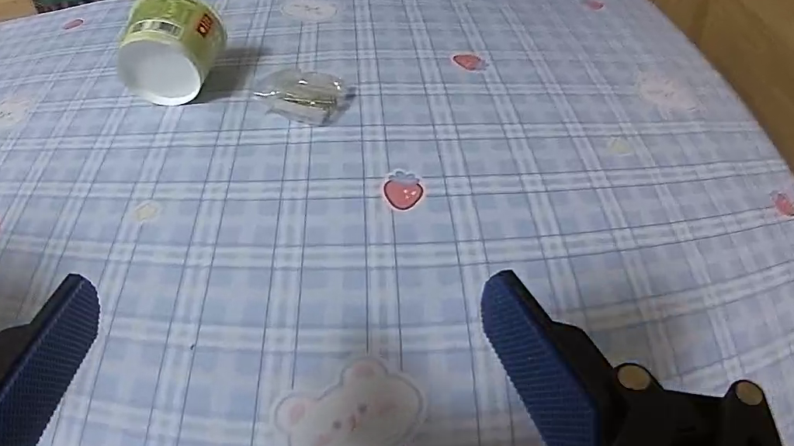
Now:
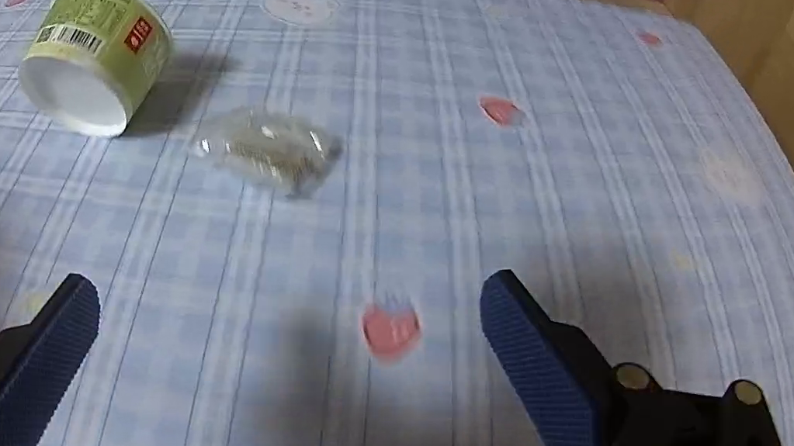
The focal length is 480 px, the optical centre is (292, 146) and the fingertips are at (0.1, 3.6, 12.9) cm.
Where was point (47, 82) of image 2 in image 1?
[136, 65]
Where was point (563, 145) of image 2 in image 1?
[517, 79]
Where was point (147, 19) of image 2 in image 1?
[209, 15]
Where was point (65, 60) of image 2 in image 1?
[157, 42]
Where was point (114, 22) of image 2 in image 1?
[187, 17]
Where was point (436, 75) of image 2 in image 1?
[418, 44]
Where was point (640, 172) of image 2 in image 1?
[581, 93]
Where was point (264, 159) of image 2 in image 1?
[303, 100]
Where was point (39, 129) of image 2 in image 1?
[124, 106]
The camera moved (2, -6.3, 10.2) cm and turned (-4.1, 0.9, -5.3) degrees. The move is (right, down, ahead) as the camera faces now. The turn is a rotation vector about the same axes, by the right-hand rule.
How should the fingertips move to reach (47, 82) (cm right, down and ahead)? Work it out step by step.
In image 1: (136, 65)
Lens distortion: too large to triangulate
Depth by eye ≈ 24.2 cm
Right of the camera ≈ -13.7 cm
Down from the camera ≈ -3.6 cm
Offset = (right, down, depth) - fingertips = (-13.7, -3.6, 24.2) - (0.1, 3.6, 12.9) = (-13.8, -7.2, 11.3) cm
Is that point where the fingertips would close? no
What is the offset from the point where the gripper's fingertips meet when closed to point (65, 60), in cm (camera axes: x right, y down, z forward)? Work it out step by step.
In image 1: (157, 42)
Lens distortion: too large to triangulate
Depth by eye ≈ 21.9 cm
Right of the camera ≈ -11.4 cm
Down from the camera ≈ -4.3 cm
Offset = (right, down, depth) - fingertips = (-11.4, -4.3, 21.9) - (0.1, 3.6, 12.9) = (-11.5, -7.9, 9.0) cm
Is that point where the fingertips would close? no
